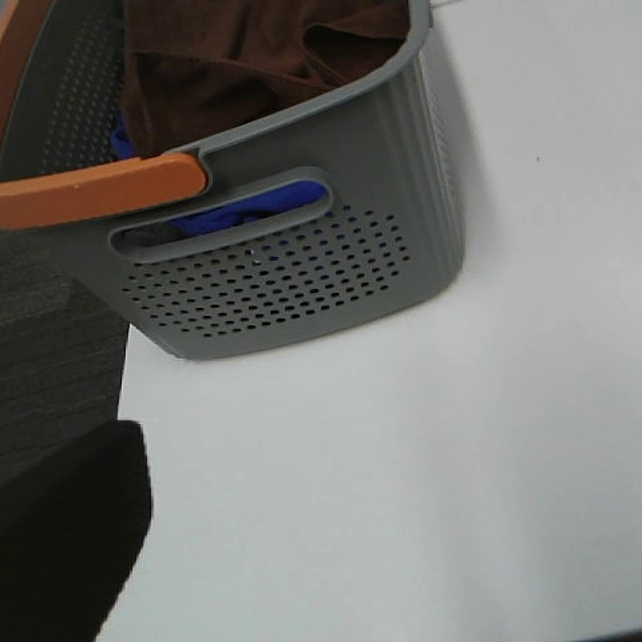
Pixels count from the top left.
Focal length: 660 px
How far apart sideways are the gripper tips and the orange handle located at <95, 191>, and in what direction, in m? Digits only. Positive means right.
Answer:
-0.15
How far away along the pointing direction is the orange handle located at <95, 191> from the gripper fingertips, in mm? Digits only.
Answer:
207
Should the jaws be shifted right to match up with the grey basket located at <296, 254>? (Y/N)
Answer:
N
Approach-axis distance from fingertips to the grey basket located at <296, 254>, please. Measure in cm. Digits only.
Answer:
26
